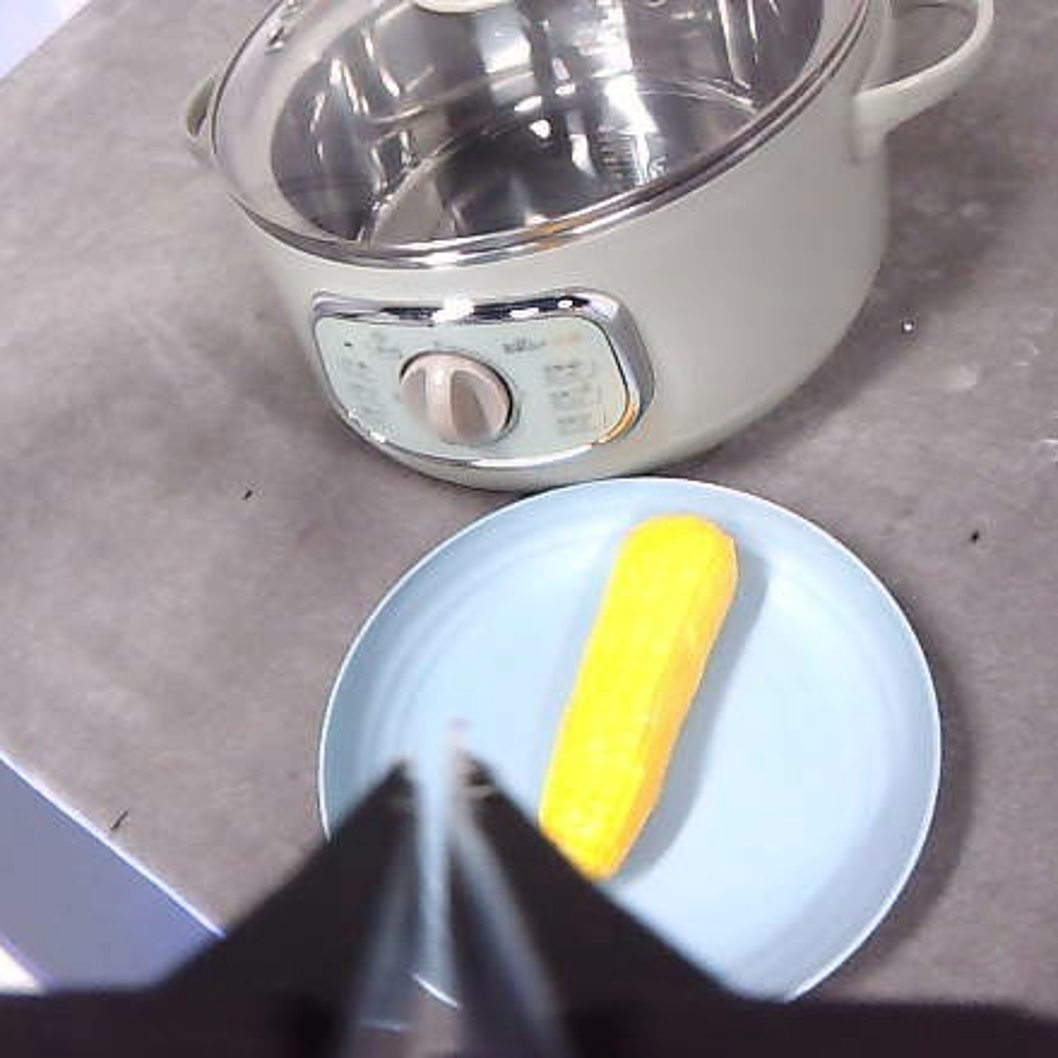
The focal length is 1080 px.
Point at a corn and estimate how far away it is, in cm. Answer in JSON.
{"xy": [672, 583], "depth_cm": 35.8}
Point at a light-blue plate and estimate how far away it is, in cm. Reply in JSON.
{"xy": [785, 835], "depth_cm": 33.4}
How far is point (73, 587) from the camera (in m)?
0.498
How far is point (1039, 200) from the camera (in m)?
0.450
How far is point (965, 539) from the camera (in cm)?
37.7
